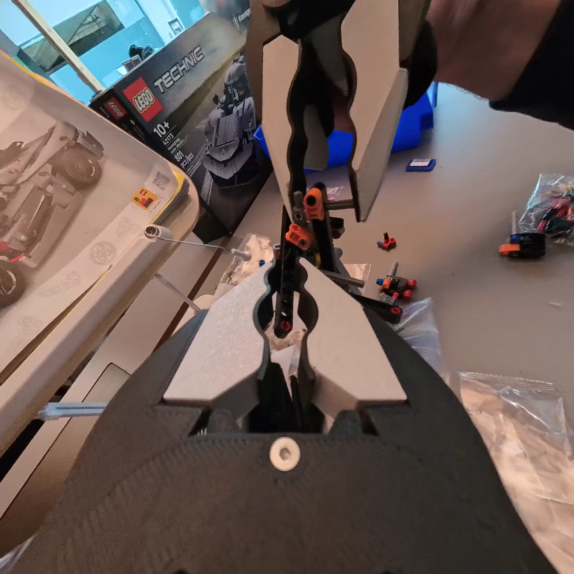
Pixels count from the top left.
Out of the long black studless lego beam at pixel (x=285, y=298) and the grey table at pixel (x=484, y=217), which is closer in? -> The long black studless lego beam is nearer.
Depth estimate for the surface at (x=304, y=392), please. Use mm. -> 76 mm or so.
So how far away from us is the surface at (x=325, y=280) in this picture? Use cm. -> The camera is 11.2 cm from the surface at (x=325, y=280).
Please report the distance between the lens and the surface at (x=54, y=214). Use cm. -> The depth is 19.4 cm.
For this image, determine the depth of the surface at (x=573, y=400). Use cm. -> The depth is 17.0 cm.
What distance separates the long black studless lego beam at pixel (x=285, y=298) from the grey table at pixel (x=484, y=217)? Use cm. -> It's about 28.4 cm.
